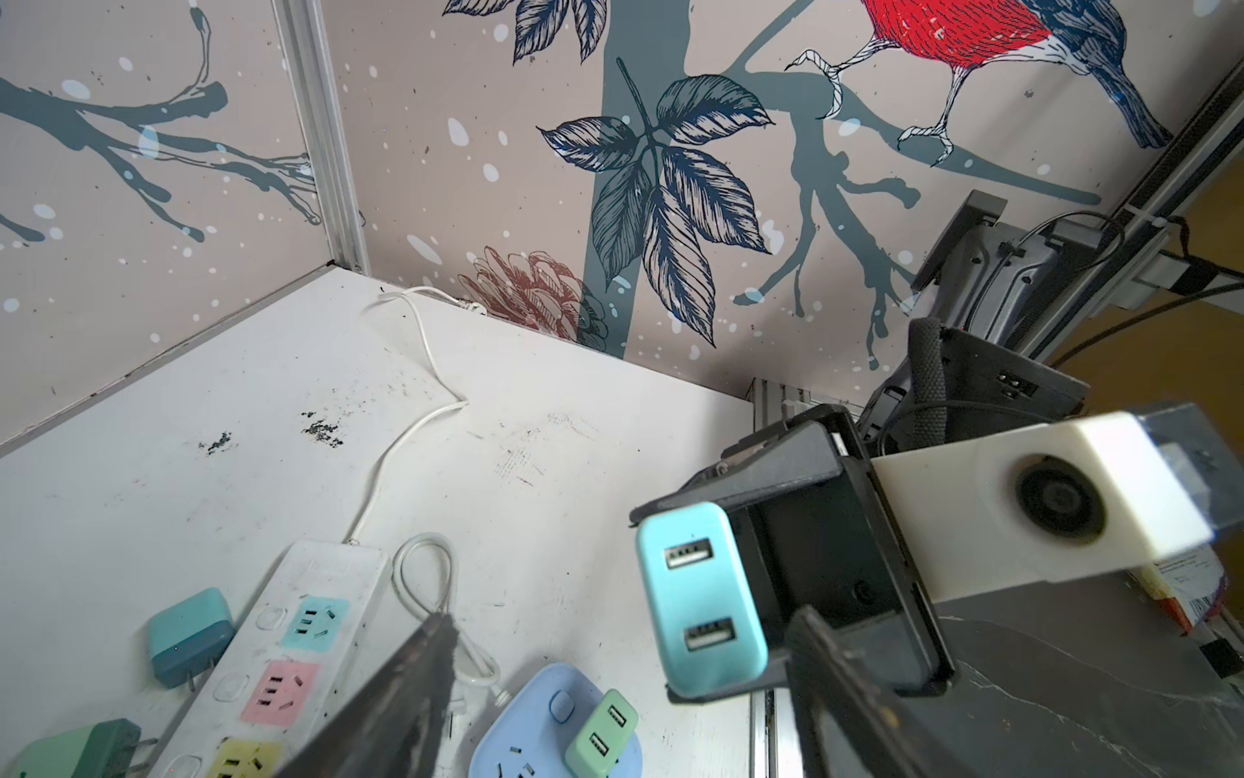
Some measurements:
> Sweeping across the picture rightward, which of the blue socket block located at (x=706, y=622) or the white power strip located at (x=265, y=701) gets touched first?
the white power strip
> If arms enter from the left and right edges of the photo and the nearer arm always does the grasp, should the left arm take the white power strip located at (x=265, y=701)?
yes
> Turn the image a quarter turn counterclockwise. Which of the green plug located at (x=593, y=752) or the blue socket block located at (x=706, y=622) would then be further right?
the green plug
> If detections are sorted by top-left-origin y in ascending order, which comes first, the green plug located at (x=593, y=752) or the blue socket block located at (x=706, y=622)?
the blue socket block
